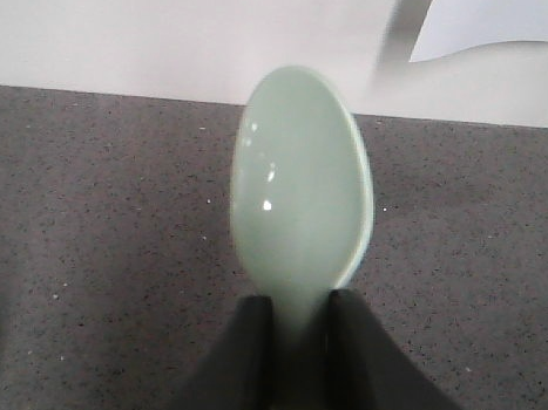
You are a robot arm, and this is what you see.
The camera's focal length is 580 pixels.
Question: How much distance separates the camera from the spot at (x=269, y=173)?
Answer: Around 5.5 in

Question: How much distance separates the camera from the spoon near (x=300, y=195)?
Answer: Around 5.1 in

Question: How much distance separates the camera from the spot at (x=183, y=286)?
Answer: Around 16.8 in

